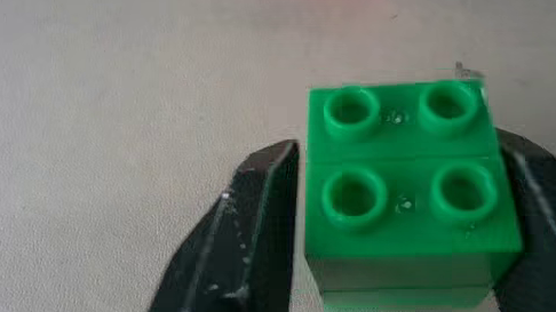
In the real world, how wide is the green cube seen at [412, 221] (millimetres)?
34 millimetres
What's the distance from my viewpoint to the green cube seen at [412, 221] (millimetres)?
72 millimetres
